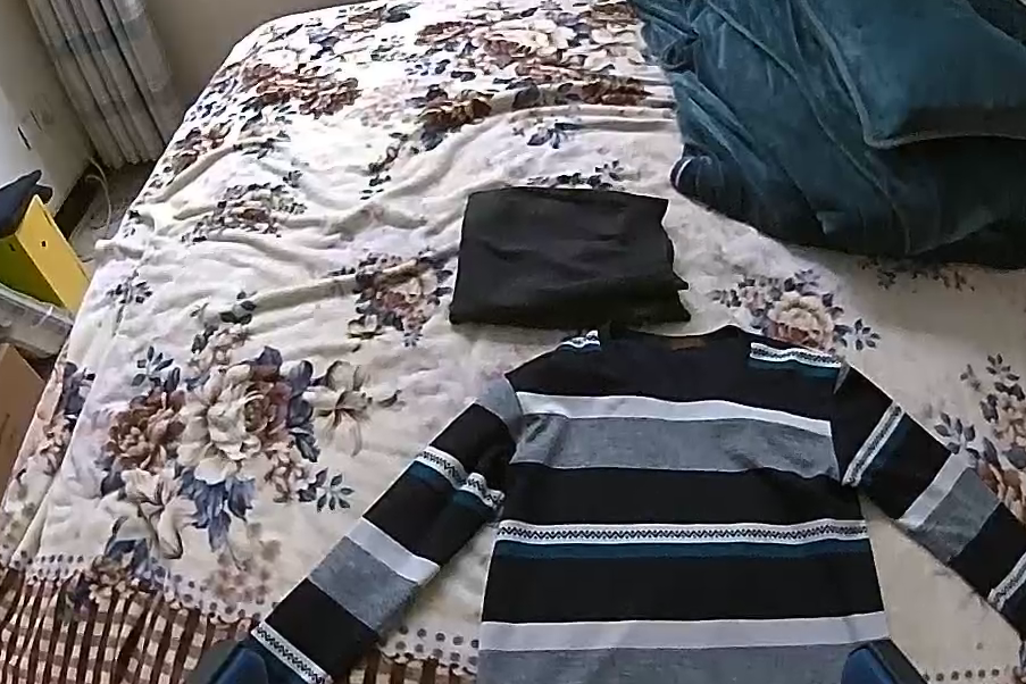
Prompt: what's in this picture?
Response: a striped long-sleeved sweater is spread out on a flowery bed cover, with a folded black cloth item just above it and a teal bundle of fabric in the top right.

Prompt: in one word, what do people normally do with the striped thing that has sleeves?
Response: wear

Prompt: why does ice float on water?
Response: ice floats because it's less dense than liquid water.

Prompt: Estimate the folded black garment @ (562, 260)'s real width, not how big it looks in the image.
Response: 363 millimeters

Prompt: Let me know the depth of the floral bed @ (272, 303).
Response: 1113 millimeters

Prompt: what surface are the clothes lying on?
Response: they're on a bed with a cream floral cover.

Prompt: What's the as-the-crow-flies distance from the floral bed @ (272, 303) to the folded black garment @ (562, 260)?
Response: 502 millimeters

